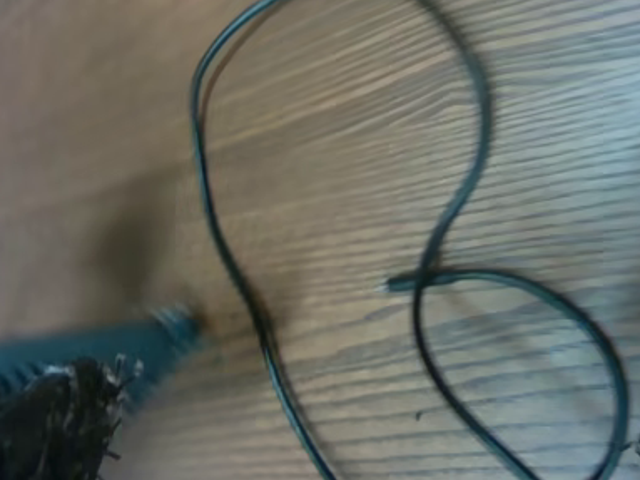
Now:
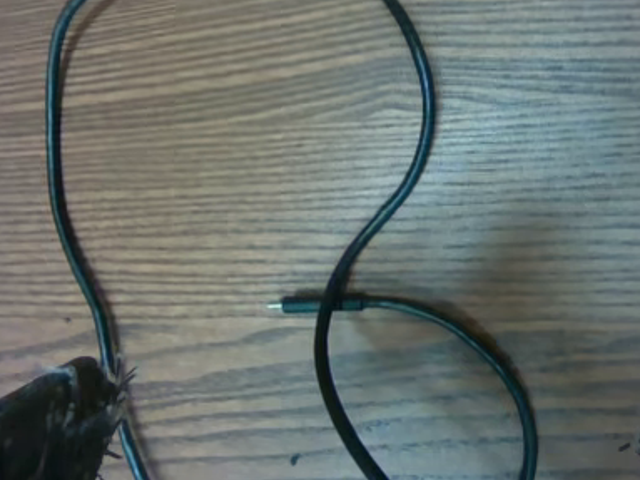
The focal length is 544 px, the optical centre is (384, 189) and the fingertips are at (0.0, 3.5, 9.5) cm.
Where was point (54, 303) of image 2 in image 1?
[222, 305]
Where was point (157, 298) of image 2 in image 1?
[295, 292]
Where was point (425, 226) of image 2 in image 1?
[498, 203]
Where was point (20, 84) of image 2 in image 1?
[176, 140]
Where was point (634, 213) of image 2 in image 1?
out of view
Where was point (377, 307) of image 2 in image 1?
[466, 278]
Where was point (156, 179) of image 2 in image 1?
[280, 197]
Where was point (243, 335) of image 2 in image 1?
[363, 315]
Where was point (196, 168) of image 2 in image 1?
[308, 182]
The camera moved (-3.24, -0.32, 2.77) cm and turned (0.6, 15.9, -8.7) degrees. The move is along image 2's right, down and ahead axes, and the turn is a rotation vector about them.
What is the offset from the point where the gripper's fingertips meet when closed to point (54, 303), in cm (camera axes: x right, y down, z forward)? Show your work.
Same point in image 1: (222, 305)
Lens distortion: small, but the shift is too small to rely on once the turn is undone
Depth ≈ 23.3 cm
Right of the camera ≈ -14.3 cm
Down from the camera ≈ 4.9 cm
From the fingertips = (right, down, depth) - fingertips = (-14.3, 4.9, 23.3) - (0.0, 3.5, 9.5) = (-14.3, 1.4, 13.8) cm
Would closing now pinch that exact spot? no
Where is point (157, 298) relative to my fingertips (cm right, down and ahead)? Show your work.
Same point in image 1: (295, 292)
Lens distortion: small
Corrected for the turn = (295, 292) rotated by (-0.6, -15.9, 8.7) degrees = (111, 280)
Shift in x = 111 - 157 = -46 px
Pixels from centre = 111 - 384 = -273 px
Depth = (focal length · move right - pixels from centre · move ahead) / shift = (544 · (-3.24) - (-273) · 2.77) / (-46) = (-1762.56 - (-756.21)) / (-46) = -1006.35 / (-46) = 21.9 cm
Right of the camera = (x - centre x) · depth / focal length = (157 - 384) · 21.9 / 544 = -9.1 cm
Down from the camera = (y - centre y) · depth / focal length = (298 - 189) · 21.9 / 544 = 4.4 cm
From the fingertips = (right, down, depth) - fingertips = (-9.1, 4.4, 21.9) - (0.0, 3.5, 9.5) = (-9.1, 0.9, 12.4) cm
Would closing now pinch that exact spot? no
